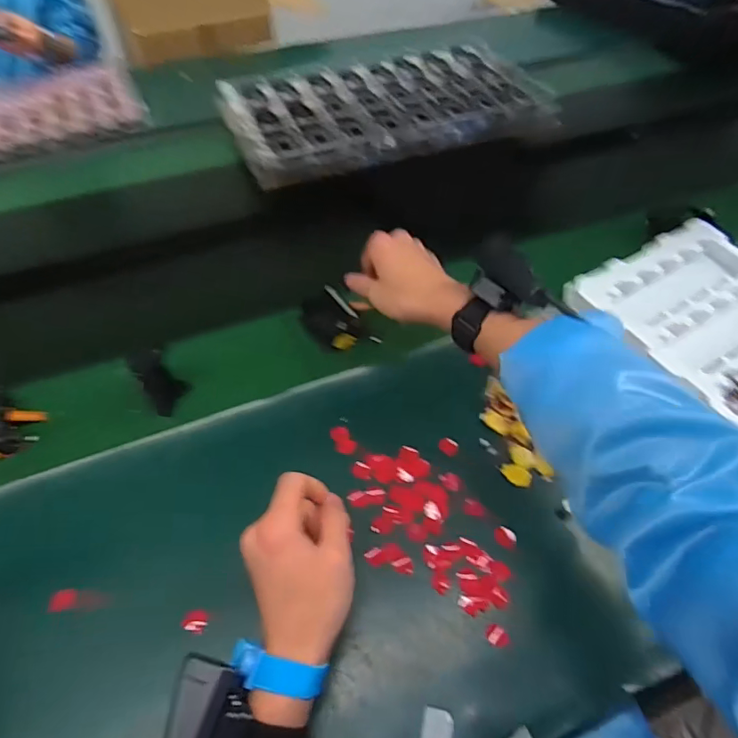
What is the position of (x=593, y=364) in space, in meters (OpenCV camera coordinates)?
(0.153, -0.003, 0.343)

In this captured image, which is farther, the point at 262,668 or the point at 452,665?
the point at 452,665

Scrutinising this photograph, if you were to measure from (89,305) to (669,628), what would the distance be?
0.748 m

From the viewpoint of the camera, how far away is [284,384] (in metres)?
0.555

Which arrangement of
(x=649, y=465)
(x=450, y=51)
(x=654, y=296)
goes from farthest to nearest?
(x=450, y=51) → (x=654, y=296) → (x=649, y=465)

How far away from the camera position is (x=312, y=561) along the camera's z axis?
0.323 meters

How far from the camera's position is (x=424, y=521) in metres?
0.451

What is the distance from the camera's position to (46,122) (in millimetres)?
914

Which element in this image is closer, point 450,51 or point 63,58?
point 450,51

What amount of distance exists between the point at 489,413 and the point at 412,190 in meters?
0.556

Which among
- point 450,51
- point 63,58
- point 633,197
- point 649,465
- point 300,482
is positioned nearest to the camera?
point 649,465

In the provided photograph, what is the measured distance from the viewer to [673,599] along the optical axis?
30.3 cm

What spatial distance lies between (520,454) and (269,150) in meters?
0.565

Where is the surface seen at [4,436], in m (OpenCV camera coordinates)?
(-0.355, 0.066, 0.478)

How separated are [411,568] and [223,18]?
4.119ft

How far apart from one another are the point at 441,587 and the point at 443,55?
3.214ft

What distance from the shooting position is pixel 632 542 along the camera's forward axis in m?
0.322

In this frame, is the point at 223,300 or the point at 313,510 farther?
the point at 223,300

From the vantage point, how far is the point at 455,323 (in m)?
0.434

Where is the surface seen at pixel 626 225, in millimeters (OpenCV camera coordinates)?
(355, -197, 700)

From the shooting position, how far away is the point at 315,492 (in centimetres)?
37.7

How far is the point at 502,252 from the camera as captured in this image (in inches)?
16.18

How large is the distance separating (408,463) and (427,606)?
0.430ft
